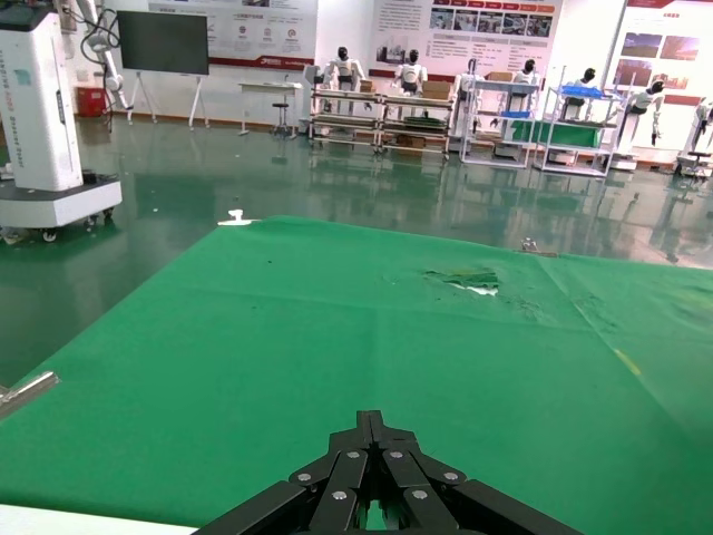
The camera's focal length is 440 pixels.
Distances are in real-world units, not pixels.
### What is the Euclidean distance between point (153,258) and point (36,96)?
0.95 m

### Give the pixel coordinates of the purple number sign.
I can't tell, because I don't see any purple number sign.

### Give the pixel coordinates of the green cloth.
(335,336)

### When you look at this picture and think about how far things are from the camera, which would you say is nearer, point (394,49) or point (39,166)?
point (39,166)

